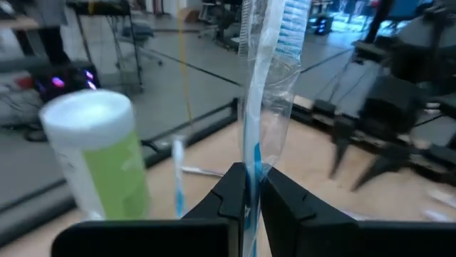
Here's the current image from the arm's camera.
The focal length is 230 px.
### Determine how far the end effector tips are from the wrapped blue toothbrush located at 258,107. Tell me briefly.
3.2 cm.

